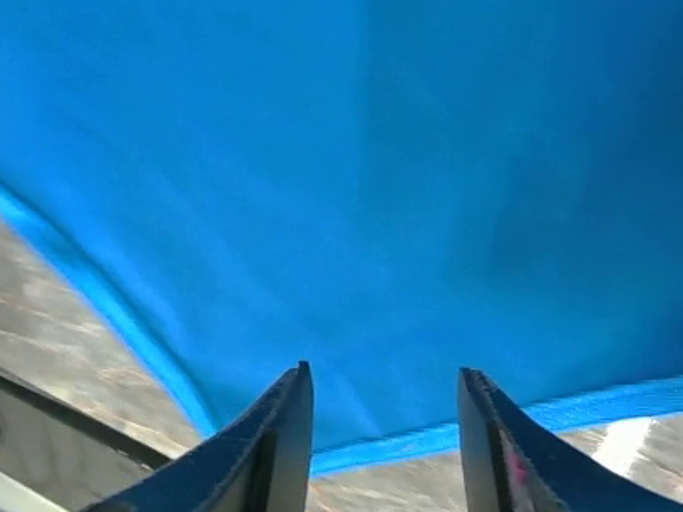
Could you check which is nearer to the camera, the spot at pixel column 20, row 96 or the spot at pixel column 494, row 76? -> the spot at pixel column 494, row 76
In terms of distance from the camera, does the spot at pixel column 292, row 15 exceed the spot at pixel column 558, row 465? True or false? -> true
What's the depth to the spot at pixel column 102, row 325? -> 293 millimetres
From where the camera sits, does the spot at pixel column 52, row 471 lie nearer than the spot at pixel column 626, row 32? True or false? -> false
